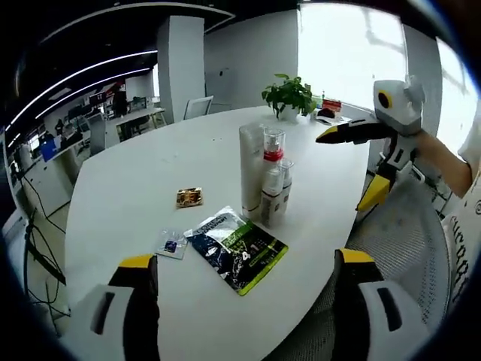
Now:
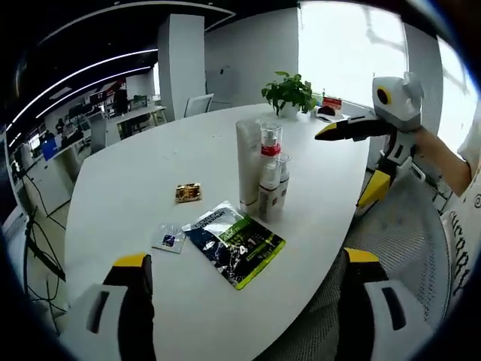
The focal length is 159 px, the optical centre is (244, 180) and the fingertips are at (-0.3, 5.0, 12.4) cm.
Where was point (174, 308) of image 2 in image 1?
[178, 314]
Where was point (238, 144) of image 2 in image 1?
[241, 149]
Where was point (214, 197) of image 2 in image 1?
[216, 202]
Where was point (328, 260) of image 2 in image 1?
[329, 265]
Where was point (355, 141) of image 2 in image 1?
[356, 144]
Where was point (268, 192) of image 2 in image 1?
[271, 198]
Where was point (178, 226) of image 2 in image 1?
[180, 232]
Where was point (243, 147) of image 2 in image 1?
[245, 152]
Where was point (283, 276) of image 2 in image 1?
[286, 281]
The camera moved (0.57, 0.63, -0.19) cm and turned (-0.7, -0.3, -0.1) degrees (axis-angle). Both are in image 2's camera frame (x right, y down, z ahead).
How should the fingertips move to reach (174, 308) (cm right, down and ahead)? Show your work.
In image 1: (178, 314)
Lens distortion: too large to triangulate
Depth by eye ~ 15.5 cm
Right of the camera ~ -10.0 cm
Down from the camera ~ 18.4 cm
From the fingertips = (right, down, depth) - fingertips = (-10.0, 18.4, 15.5) - (-0.3, 5.0, 12.4) = (-9.7, 13.4, 3.1) cm
Between the fingers? no
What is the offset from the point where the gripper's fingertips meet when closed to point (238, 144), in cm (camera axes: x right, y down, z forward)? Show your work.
In image 1: (241, 149)
Lens distortion: small
Without the rotation = (241, 149) rotated by (0.7, 0.3, 0.1) degrees = (242, 147)
Disparity in x = 242 - 238 = 4 px, too small to triangulate
Depth by eye ~ 22.6 cm
Right of the camera = (x - centre x) * depth / focal length = (238 - 244) * 22.6 / 159 = -0.9 cm
Down from the camera = (y - centre y) * depth / focal length = (144 - 180) * 22.6 / 159 = -5.1 cm
From the fingertips = (right, down, depth) - fingertips = (-0.9, -5.1, 22.6) - (-0.3, 5.0, 12.4) = (-0.6, -10.1, 10.2) cm
Between the fingers? no
